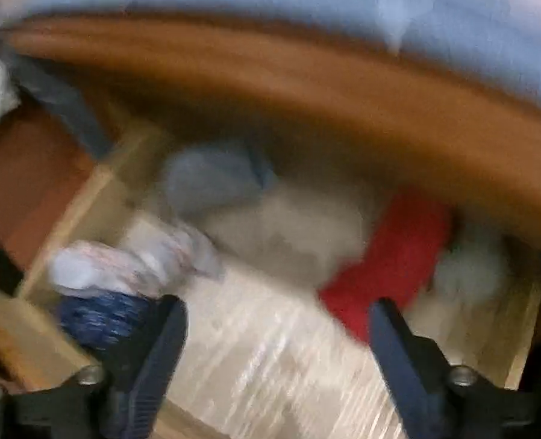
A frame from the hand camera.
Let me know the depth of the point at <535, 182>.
0.106 metres.
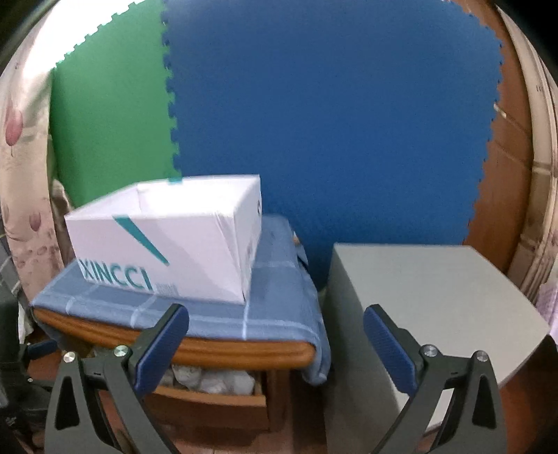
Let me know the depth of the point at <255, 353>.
0.189 metres.
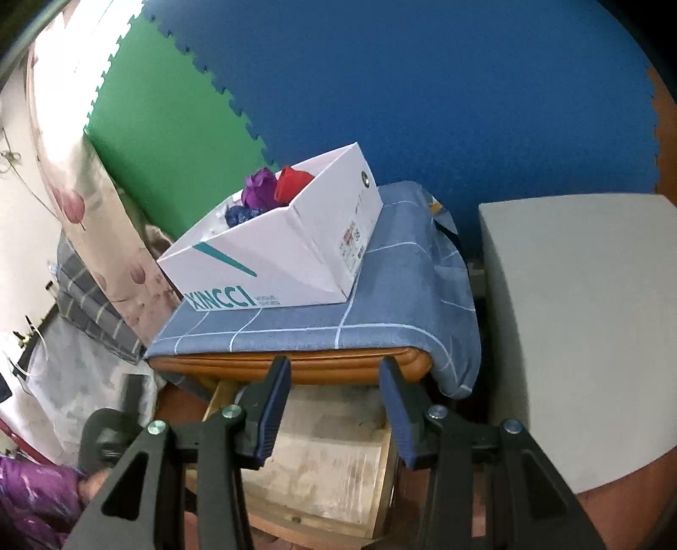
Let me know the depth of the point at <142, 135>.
0.516 metres.
